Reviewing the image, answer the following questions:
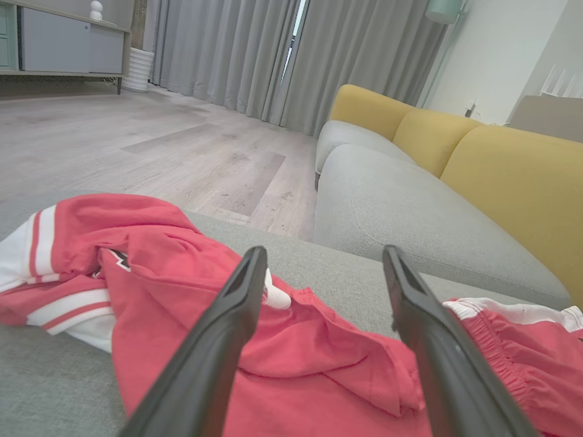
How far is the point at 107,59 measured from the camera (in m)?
2.269

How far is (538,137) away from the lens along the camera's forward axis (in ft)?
3.264

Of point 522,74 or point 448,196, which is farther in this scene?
point 522,74

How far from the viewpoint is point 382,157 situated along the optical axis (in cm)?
126.7

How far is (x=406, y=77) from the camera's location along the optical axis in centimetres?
318.8

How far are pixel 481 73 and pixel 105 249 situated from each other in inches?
101.15

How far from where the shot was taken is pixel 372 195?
0.758 meters

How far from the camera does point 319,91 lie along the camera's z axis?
10.990ft

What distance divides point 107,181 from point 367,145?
1.209m

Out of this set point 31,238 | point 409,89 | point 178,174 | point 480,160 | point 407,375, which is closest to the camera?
point 407,375

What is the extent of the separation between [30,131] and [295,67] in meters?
2.552

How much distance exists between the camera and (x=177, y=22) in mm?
3212

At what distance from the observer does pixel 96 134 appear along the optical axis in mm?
1600

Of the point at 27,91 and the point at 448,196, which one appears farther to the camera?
the point at 27,91

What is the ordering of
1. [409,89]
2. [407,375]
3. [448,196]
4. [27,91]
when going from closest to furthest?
[407,375], [448,196], [27,91], [409,89]

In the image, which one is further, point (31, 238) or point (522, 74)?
point (522, 74)

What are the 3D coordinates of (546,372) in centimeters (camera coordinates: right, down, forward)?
(19.0, 11.5, 19.2)

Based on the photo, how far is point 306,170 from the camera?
2.125m

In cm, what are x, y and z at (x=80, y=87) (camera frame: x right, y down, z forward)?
(-159.5, -99.8, 240.9)

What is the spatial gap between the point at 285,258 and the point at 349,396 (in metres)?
0.182

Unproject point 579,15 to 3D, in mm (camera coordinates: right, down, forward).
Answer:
(1465, -1050, 1338)

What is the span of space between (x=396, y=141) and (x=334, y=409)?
2.551m

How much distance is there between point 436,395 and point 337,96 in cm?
284.3
